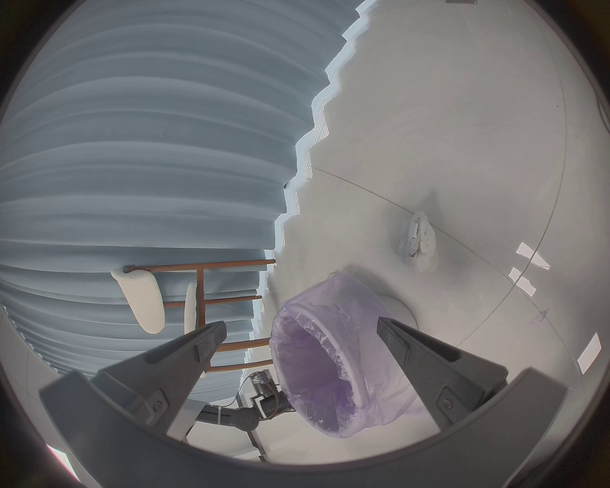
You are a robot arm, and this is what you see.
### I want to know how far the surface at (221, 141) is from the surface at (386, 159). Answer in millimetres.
Approximately 519 millimetres

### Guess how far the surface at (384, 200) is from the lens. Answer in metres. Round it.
Approximately 0.36 metres

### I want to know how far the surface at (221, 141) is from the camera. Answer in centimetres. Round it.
Approximately 47 centimetres

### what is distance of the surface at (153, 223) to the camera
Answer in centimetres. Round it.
Approximately 52 centimetres

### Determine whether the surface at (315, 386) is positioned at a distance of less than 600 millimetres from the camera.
Yes

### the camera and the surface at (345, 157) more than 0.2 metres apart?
Yes

